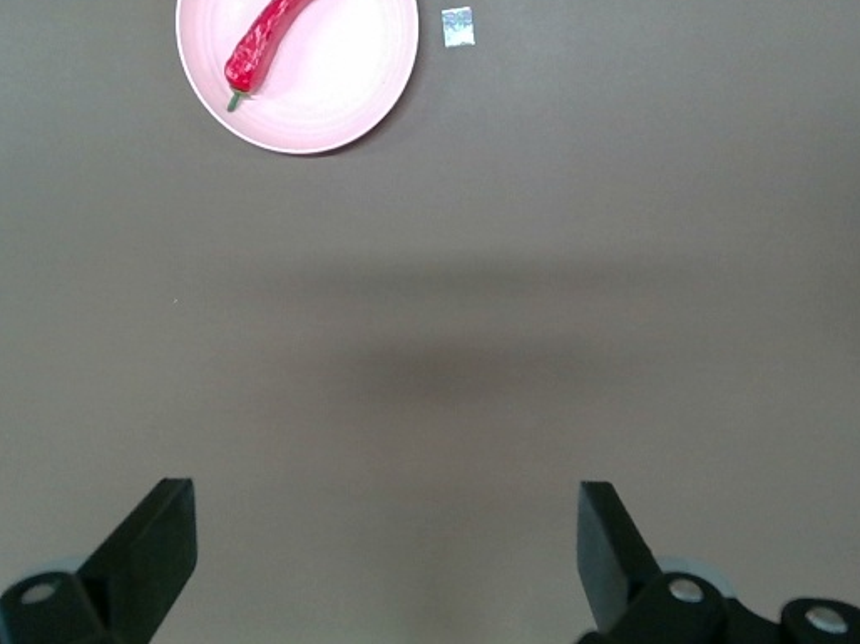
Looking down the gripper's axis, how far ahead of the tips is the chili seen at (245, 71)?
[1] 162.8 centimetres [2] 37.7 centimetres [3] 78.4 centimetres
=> [2] 37.7 centimetres
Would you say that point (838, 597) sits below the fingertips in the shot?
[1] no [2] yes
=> [2] yes
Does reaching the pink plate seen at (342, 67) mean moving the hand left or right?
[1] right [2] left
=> [2] left
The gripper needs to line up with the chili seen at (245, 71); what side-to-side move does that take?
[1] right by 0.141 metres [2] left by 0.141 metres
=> [2] left by 0.141 metres
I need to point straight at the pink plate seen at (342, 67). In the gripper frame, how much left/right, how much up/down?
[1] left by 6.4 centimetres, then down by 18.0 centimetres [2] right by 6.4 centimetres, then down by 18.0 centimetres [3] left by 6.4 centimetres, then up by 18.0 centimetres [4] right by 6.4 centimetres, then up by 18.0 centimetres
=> [3] left by 6.4 centimetres, then up by 18.0 centimetres
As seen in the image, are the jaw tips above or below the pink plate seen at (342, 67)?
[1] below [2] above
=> [1] below
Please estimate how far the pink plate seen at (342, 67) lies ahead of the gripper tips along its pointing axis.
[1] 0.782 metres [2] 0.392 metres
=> [2] 0.392 metres
